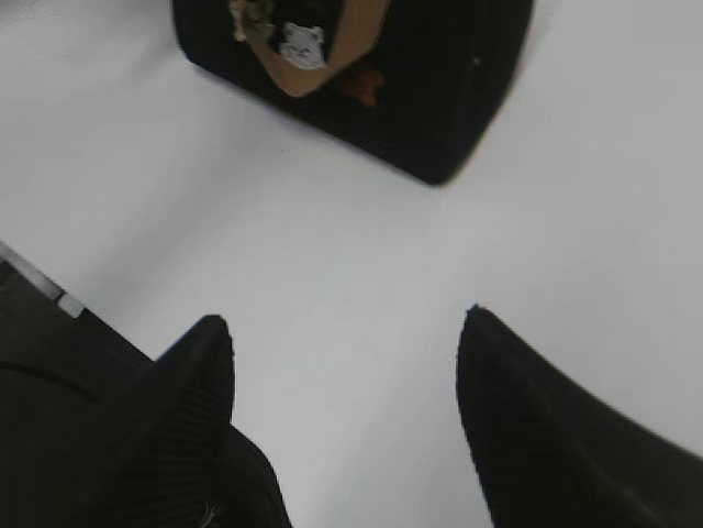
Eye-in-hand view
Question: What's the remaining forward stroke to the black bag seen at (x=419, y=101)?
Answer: Something like 26.1 centimetres.

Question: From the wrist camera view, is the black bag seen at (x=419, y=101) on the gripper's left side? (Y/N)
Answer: N

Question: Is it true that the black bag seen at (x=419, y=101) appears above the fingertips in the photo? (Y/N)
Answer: Y.

